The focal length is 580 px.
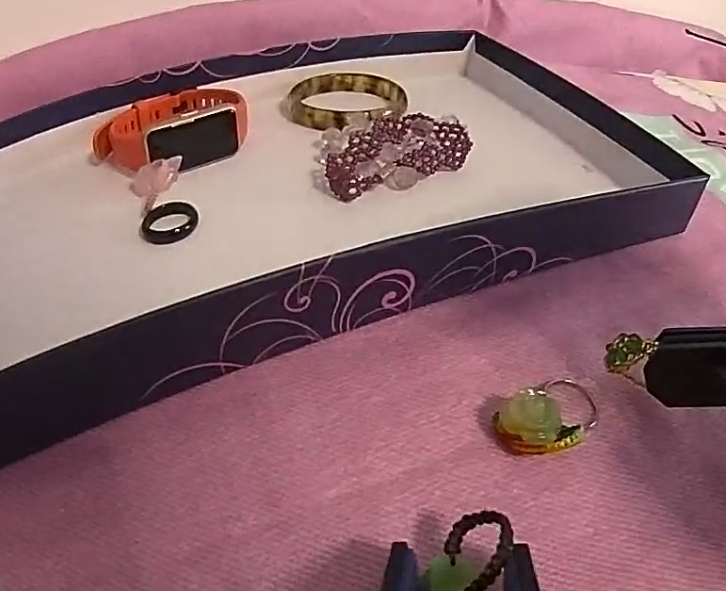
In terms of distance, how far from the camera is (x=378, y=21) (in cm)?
37.4

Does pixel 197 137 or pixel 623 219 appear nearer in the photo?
pixel 623 219

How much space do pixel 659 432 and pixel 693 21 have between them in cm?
55.5

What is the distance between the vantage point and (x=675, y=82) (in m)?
0.429

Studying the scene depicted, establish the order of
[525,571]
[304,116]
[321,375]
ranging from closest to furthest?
[525,571]
[321,375]
[304,116]

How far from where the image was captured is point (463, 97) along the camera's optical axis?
12.69 inches

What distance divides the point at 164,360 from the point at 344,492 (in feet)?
0.192

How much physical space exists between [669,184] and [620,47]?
0.337 meters

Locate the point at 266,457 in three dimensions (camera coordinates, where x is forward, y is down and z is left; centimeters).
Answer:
(14.2, 4.0, 2.5)

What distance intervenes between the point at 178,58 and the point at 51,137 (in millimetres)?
109

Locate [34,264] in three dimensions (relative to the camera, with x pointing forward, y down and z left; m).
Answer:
(0.200, -0.018, 0.128)

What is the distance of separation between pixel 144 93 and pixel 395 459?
0.232 meters

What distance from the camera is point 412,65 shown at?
0.333m

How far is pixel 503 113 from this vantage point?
31.0 cm

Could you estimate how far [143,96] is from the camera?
27.3cm

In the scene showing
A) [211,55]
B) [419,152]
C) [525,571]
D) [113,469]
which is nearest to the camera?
[525,571]

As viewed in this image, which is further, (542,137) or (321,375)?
(542,137)

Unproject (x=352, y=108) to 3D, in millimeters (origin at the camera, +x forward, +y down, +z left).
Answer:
(297, -99, 8)

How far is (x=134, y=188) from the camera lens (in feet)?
0.770

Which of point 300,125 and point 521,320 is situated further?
point 300,125

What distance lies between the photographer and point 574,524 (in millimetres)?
128

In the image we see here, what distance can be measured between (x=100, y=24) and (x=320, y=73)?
0.156 metres

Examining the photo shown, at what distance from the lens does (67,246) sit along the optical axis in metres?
0.207
